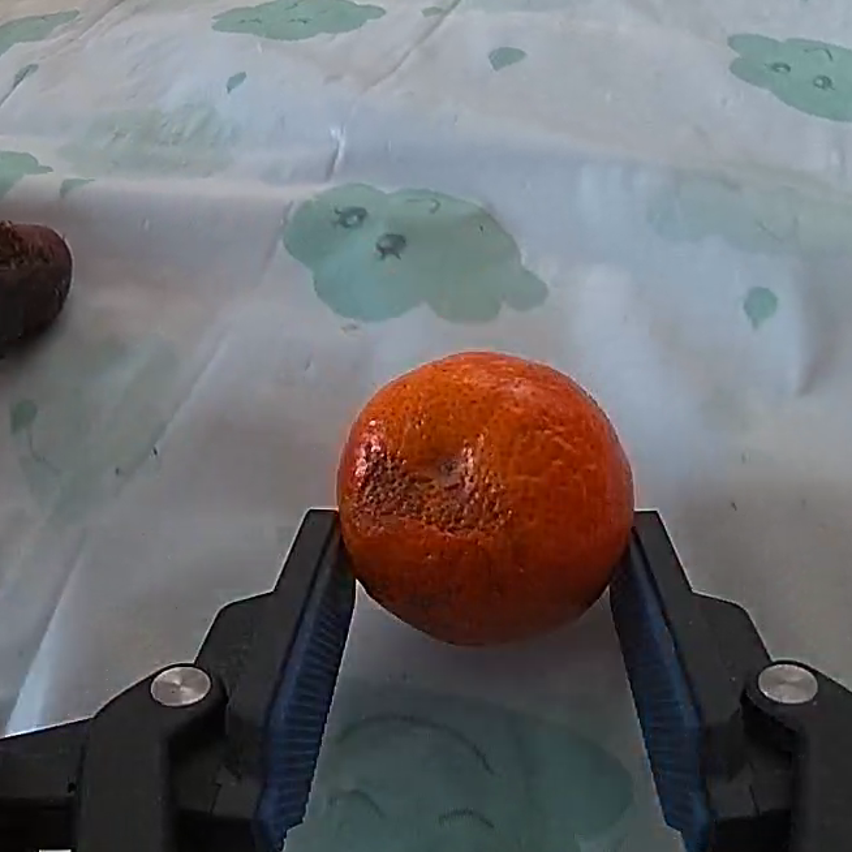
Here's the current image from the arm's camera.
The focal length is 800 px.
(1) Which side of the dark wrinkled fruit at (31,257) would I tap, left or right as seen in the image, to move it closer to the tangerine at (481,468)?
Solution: Left.
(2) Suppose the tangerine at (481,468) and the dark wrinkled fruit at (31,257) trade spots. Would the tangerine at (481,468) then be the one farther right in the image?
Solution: No.
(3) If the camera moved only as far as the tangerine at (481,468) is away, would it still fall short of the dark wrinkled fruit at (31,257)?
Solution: Yes.
